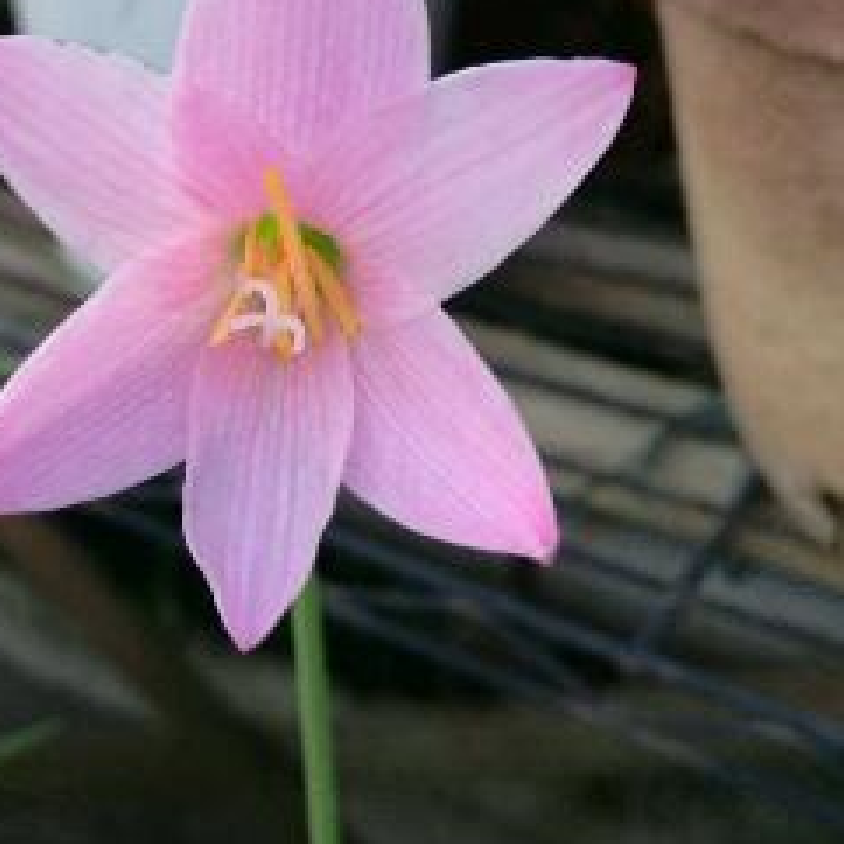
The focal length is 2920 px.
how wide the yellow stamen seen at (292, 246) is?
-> 0.002 m
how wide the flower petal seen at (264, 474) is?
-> 0.014 m
